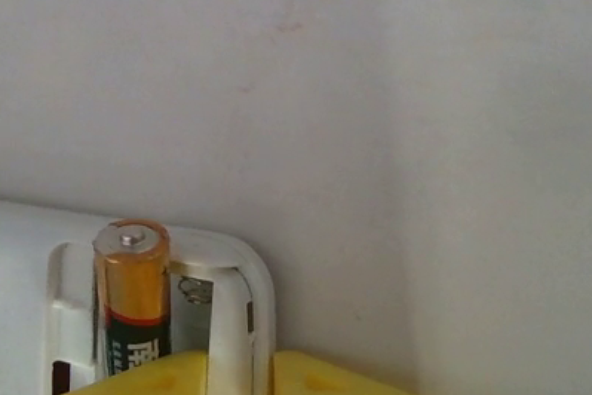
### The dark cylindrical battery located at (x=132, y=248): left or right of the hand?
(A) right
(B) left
B

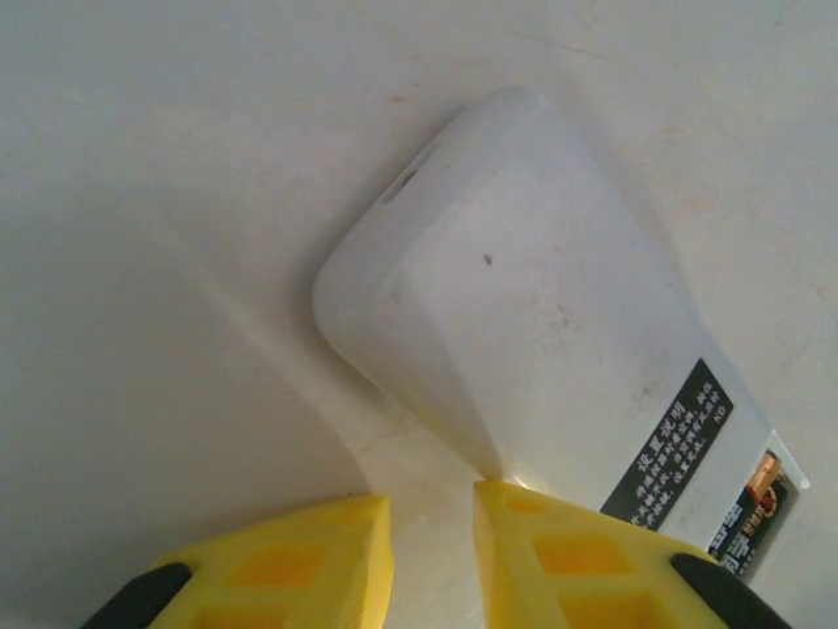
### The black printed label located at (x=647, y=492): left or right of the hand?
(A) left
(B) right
B

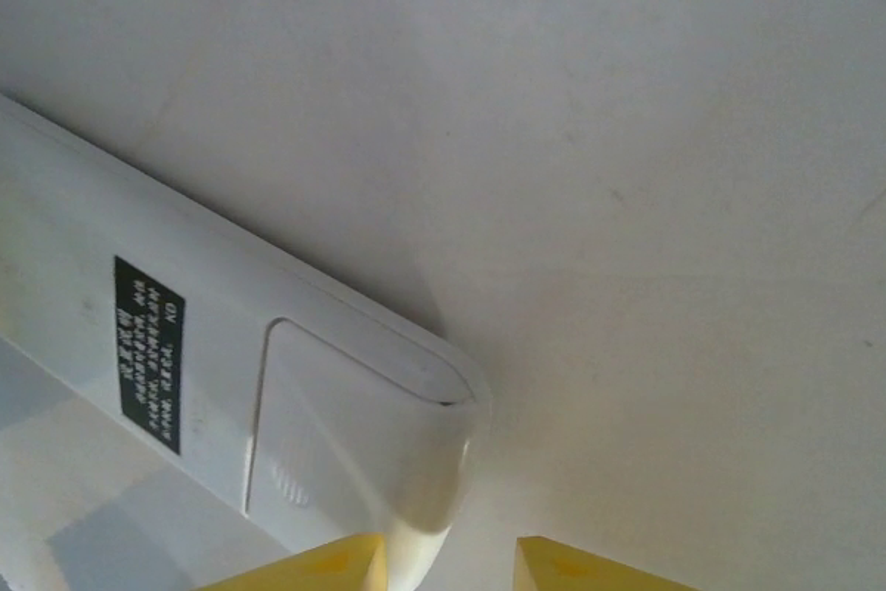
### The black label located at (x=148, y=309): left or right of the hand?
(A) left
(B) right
A

